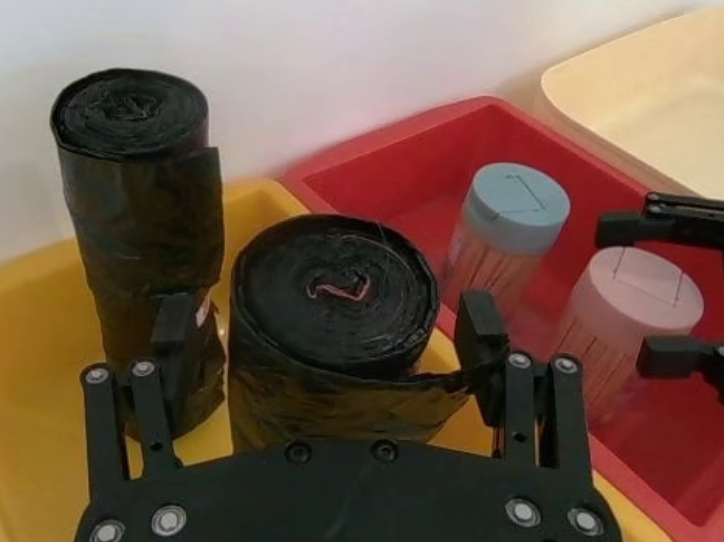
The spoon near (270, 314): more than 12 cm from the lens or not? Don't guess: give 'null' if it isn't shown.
null
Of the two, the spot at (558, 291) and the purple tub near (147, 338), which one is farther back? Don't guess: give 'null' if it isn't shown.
null
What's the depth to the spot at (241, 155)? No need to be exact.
30 cm or so.
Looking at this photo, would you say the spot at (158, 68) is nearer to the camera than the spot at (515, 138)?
yep
